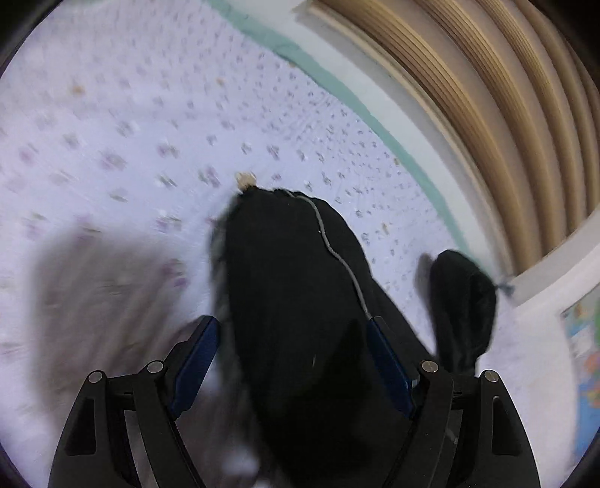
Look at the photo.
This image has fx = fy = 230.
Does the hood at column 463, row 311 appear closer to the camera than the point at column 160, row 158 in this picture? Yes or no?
no
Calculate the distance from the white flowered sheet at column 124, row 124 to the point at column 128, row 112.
19 mm
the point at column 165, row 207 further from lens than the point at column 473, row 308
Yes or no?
no
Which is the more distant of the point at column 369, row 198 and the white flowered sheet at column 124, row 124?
the point at column 369, row 198
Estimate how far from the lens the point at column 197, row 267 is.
130 mm
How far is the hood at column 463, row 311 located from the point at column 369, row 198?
239 mm
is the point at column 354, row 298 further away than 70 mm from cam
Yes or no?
yes
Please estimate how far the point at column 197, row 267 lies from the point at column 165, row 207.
46 mm
